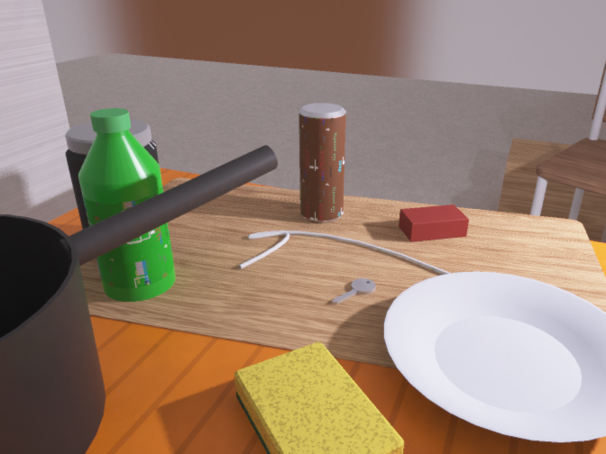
Work out how far the key at pixel [357, 288] is from the camera's viewpoint. Reply in plain English.
The depth of the key at pixel [357, 288] is 19.4 inches.
How far does the block at pixel [433, 222] lie from the point of view of this shot? Reply in plain English.
Measured from the camera, the block at pixel [433, 222] is 22.6 inches away.
Work out how far the plate at pixel [518, 357] is from the camera's viewpoint. Reply in plain English.
From the lens, the plate at pixel [518, 357] is about 15.9 inches away.
